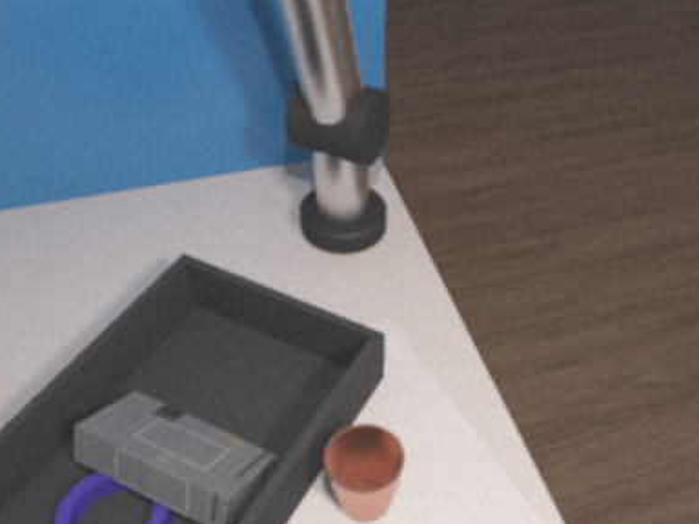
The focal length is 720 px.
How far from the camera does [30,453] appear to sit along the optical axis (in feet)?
2.350

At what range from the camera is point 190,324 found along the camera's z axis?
877mm

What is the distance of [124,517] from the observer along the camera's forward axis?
0.695 meters

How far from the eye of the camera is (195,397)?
2.617 ft

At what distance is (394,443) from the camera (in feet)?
2.172

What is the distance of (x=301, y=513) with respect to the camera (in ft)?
2.273

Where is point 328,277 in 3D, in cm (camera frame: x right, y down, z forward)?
(-2.6, 2.2, 93.6)

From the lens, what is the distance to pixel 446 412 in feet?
2.546

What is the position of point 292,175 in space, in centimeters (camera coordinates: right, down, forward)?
(-8.1, -12.1, 109.1)

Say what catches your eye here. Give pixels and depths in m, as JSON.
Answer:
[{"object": "cup", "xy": [364, 468], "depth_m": 0.707}, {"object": "box", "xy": [175, 459], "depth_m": 0.668}]

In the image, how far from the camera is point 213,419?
776 mm
